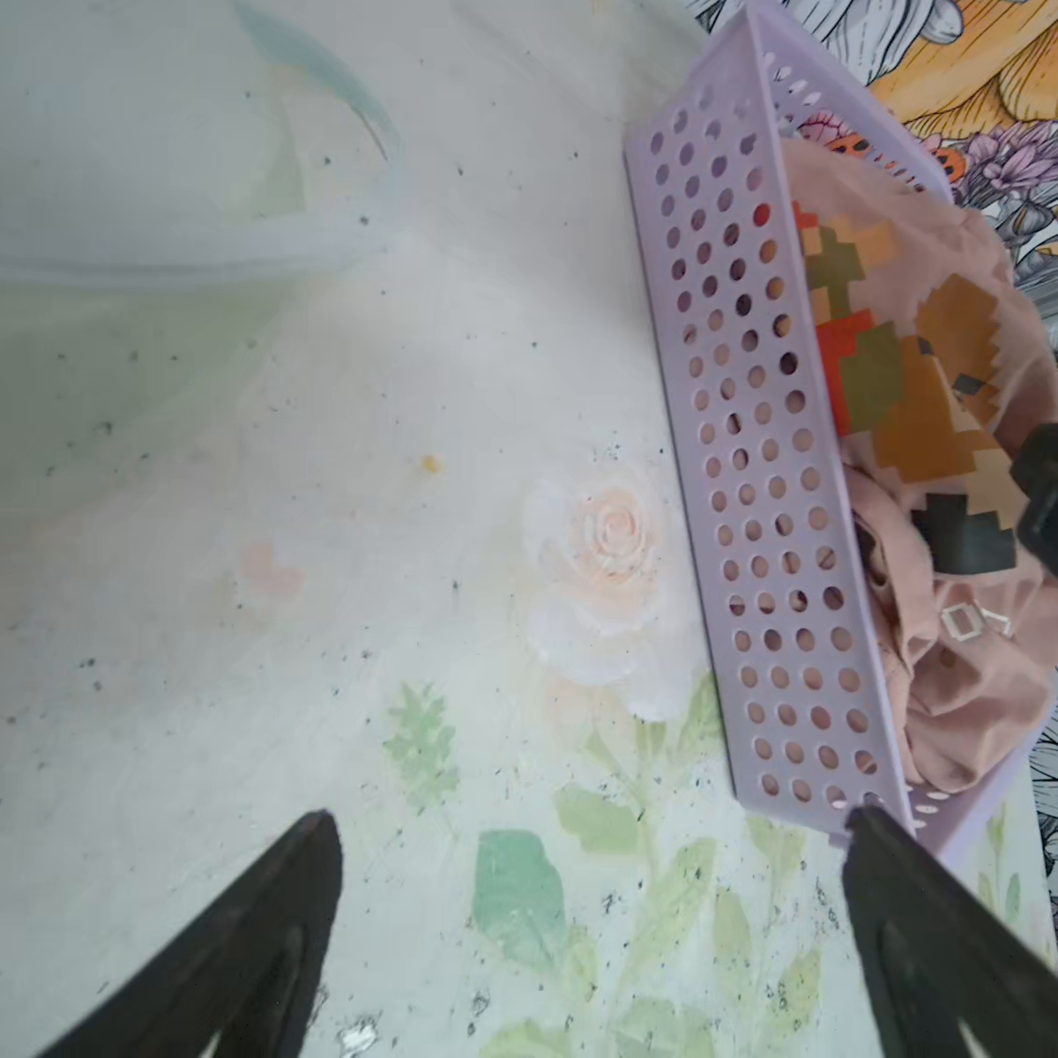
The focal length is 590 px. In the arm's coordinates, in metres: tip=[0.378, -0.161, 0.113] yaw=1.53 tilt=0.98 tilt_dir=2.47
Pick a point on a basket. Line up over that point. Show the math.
Basket: pixel (808, 729)
Going straight down, the gripper lands at: (353, 785)
Error right in the image: about 0.165 m
Error up in the image: about 0.009 m
Image right, in the arm's axes = (cos(yaw), sin(yaw)) = (cos(1.53), sin(1.53)) = (0.041, 0.999)
Image up, in the arm's axes = (-sin(yaw), cos(yaw)) = (-0.999, 0.041)
Move = error right * image right + error up * image up = 0.165 * (0.041, 0.999) + 0.009 * (-0.999, 0.041) = (-0.002, 0.165) m
New position = tip + move = (0.378, -0.161) + (-0.002, 0.165) = (0.376, 0.004) m
Distance to move = sqrt((-0.002)^2 + 0.165^2) = 0.165 m
Lined up to begin with (within 0.02 m)? 0.165 >= 0.02, so no
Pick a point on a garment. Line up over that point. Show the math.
Garment: pixel (944, 302)
Going straight down, the gripper lands at: (353, 785)
Error right in the image: about 0.167 m
Error up in the image: about 0.158 m
Image right, in the arm's axes = (cos(yaw), sin(yaw)) = (cos(1.53), sin(1.53)) = (0.041, 0.999)
Image up, in the arm's axes = (-sin(yaw), cos(yaw)) = (-0.999, 0.041)
Move = error right * image right + error up * image up = 0.167 * (0.041, 0.999) + 0.158 * (-0.999, 0.041) = (-0.151, 0.173) m
New position = tip + move = (0.378, -0.161) + (-0.151, 0.173) = (0.227, 0.012) m
Distance to move = sqrt((-0.151)^2 + 0.173^2) = 0.230 m
Lined up to begin with (within 0.02 m)? 0.230 >= 0.02, so no
